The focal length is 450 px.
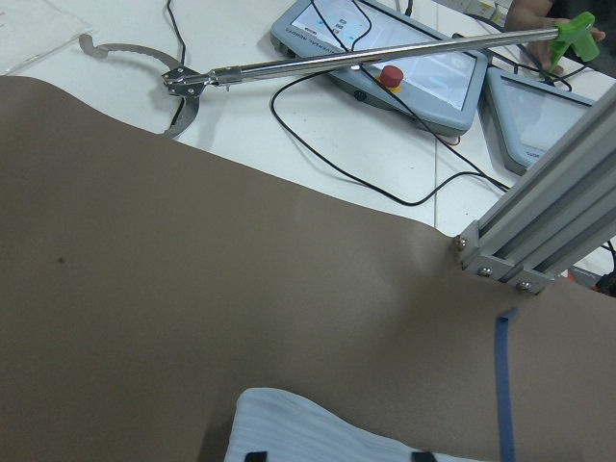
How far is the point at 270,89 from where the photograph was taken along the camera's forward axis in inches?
22.29

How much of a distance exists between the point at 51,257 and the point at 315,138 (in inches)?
13.76

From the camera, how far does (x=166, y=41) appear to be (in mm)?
563

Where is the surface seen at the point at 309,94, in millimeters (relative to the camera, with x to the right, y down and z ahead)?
(1, -180, 582)

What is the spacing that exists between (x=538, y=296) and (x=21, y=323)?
1.101ft

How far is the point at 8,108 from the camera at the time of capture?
296mm

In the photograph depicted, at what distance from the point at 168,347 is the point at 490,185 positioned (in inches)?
18.91

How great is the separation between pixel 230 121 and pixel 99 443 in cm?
37.8

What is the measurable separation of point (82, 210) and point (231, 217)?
0.09m

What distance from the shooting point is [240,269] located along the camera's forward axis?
0.912 ft

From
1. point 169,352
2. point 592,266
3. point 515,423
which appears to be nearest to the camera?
point 169,352

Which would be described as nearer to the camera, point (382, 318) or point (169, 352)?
point (169, 352)

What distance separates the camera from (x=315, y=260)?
298 mm

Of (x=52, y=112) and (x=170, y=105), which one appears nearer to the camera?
(x=52, y=112)

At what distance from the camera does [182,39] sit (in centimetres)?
57.5

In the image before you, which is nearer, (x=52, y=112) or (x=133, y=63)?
(x=52, y=112)

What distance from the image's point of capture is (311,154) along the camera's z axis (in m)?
0.52

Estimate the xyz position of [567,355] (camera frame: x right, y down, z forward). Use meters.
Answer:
(0.182, 0.086, 0.314)

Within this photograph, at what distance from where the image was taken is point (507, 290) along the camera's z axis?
32.9 centimetres

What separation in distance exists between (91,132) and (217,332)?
16.7cm

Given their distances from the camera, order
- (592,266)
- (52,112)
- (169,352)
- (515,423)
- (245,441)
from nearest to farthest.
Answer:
1. (245,441)
2. (169,352)
3. (515,423)
4. (52,112)
5. (592,266)

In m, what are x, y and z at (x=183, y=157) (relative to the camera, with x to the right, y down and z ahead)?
(-0.089, -0.054, 0.317)

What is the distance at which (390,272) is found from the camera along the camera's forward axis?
1.018 feet
